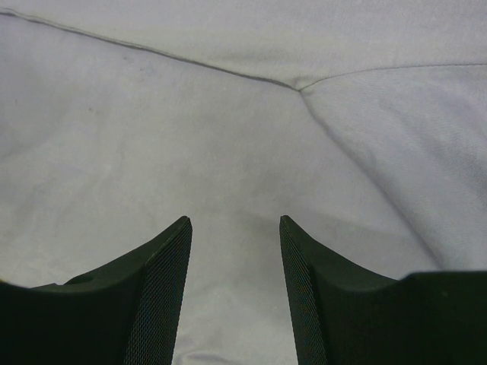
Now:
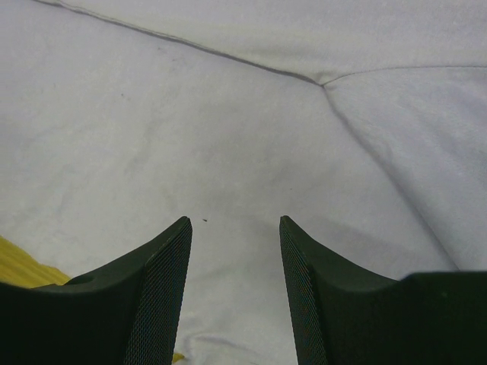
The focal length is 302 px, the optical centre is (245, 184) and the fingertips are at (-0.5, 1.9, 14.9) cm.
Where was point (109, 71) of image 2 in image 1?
[73, 84]
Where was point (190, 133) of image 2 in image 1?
[165, 146]
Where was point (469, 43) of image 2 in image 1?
[449, 40]
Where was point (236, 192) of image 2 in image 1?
[218, 206]
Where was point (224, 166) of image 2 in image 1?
[204, 179]
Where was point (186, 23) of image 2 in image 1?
[150, 30]
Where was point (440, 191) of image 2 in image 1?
[428, 197]
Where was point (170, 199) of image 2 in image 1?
[150, 216]
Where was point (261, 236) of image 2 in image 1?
[246, 251]
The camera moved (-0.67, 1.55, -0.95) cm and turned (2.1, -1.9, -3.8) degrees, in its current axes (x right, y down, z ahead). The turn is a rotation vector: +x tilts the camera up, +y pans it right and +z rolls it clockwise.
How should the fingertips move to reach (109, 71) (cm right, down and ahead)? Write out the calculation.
Same point in image 1: (73, 84)
Lens distortion: small
Without the rotation = (73, 84) rotated by (-2.1, 1.9, 3.8) degrees = (94, 87)
Shift in y = 87 − 71 = 16 px
Pixels from centre = 87 − 184 = -97 px
Depth = (focal length × move down − pixels from centre × move ahead) ÷ shift = (302 × 1.55 − (-97) × (-0.95)) ÷ 16 = (468.1 − 92.15) ÷ 16 = 375.95 ÷ 16 = 23.5 cm
Right of the camera ≈ -10.7 cm
Down from the camera ≈ -8.9 cm
Offset = (right, down, depth) − fingertips = (-10.7, -8.9, 23.5) − (-0.5, 1.9, 14.9) = (-10.2, -10.8, 8.6) cm
Between the fingers? no
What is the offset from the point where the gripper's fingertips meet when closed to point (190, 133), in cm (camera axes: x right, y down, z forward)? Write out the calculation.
Same point in image 1: (165, 146)
Lens distortion: small
Without the rotation = (165, 146) rotated by (-2.1, 1.9, 3.8) degrees = (178, 153)
Shift in y = 153 − 133 = 20 px
Pixels from centre = 153 − 184 = -31 px
Depth = (focal length × move down − pixels from centre × move ahead) ÷ shift = (302 × 1.55 − (-31) × (-0.95)) ÷ 20 = (468.1 − 29.45) ÷ 20 = 438.65 ÷ 20 = 21.9 cm
Right of the camera = (x − centre x) × depth ÷ focal length = (190 − 245) × 21.9 ÷ 302 = -4.0 cm
Down from the camera = (y − centre y) × depth ÷ focal length = (133 − 184) × 21.9 ÷ 302 = -3.7 cm
Offset = (right, down, depth) − fingertips = (-4.0, -3.7, 21.9) − (-0.5, 1.9, 14.9) = (-3.5, -5.6, 7.0) cm
Between the fingers? no
